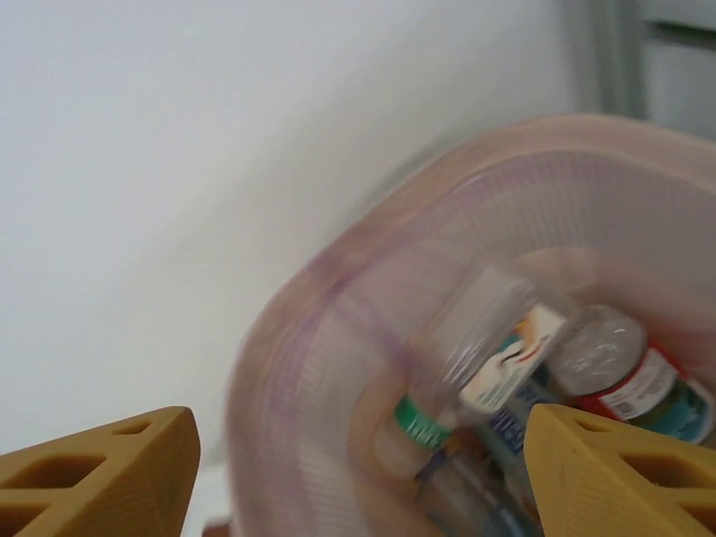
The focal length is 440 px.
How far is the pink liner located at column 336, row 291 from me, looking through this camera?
It's roughly 267 mm from the lens.

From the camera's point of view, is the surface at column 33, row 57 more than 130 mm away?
Yep.

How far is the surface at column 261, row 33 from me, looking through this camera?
294 mm from the camera.

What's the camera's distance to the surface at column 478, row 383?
Its depth is about 270 mm.

